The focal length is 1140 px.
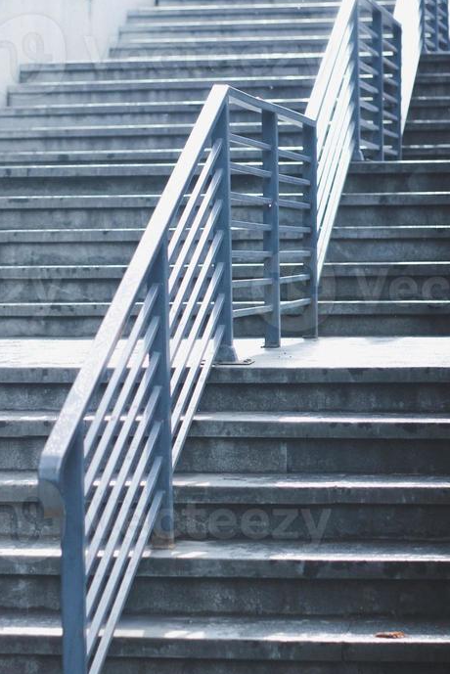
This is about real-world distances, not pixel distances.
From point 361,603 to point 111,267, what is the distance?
9.32 feet

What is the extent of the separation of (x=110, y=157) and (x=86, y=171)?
479 mm

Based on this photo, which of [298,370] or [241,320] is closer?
[298,370]

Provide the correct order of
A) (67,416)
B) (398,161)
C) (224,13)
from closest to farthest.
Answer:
(67,416), (398,161), (224,13)

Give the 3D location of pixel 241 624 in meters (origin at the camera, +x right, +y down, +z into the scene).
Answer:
(0.05, 0.95, 3.82)

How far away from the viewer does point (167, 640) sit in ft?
12.0

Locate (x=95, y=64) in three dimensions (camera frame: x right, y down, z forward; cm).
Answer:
(-107, -224, 932)

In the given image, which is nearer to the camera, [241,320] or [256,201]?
[256,201]

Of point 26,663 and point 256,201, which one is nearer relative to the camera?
point 26,663

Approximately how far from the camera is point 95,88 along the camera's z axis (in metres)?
8.97

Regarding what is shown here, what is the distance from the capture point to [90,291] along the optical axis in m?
6.21

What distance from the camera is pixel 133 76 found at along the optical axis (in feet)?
30.5

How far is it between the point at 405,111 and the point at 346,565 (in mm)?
5122

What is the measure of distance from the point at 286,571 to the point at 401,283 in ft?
8.97

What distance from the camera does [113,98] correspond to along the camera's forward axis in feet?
29.2

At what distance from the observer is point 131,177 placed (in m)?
7.11

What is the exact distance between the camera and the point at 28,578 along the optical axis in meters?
3.95

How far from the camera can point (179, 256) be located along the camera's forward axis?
13.5 feet

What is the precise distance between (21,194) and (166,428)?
3710 millimetres

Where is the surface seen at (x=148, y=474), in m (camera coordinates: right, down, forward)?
(-0.27, 0.48, 4.03)

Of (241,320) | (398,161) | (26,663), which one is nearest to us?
(26,663)

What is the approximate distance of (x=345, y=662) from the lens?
3.62 metres

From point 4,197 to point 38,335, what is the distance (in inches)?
57.1
